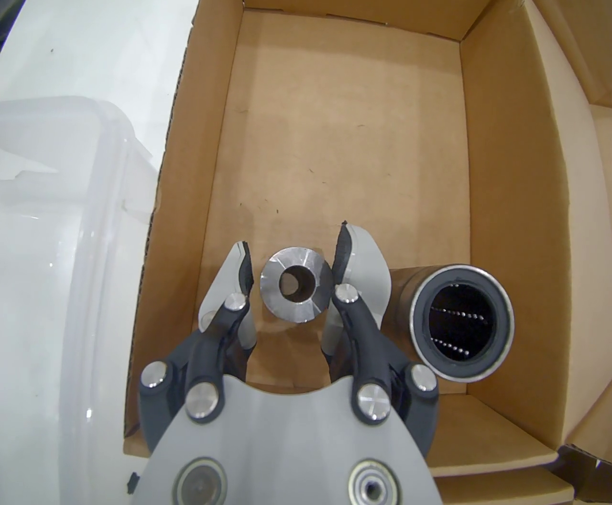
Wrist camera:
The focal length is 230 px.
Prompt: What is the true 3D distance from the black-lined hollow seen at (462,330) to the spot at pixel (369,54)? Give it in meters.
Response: Roughly 0.224m

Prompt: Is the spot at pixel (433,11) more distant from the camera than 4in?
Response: Yes

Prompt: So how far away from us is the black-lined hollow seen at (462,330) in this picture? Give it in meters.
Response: Roughly 0.114m

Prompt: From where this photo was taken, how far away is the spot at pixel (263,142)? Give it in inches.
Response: Roughly 6.9in

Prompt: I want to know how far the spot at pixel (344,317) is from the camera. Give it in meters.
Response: Roughly 0.083m

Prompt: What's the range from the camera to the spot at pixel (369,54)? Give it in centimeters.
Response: Roughly 18.8cm

